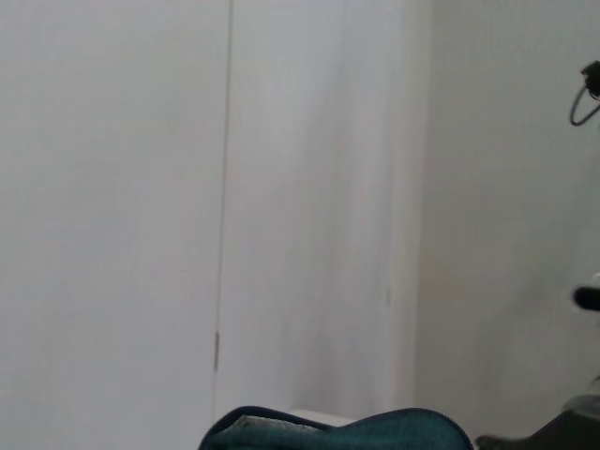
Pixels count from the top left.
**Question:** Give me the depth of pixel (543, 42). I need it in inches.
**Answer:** I'd estimate 58.7 in.

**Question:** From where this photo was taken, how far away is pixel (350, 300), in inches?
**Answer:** Looks like 40.8 in.

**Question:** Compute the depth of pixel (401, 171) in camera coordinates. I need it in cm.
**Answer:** 134.5 cm, roughly.

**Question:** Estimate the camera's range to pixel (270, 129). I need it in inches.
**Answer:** It's about 28.5 in away.

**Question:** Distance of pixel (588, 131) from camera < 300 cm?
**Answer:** yep

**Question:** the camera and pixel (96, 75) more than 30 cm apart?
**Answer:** yep

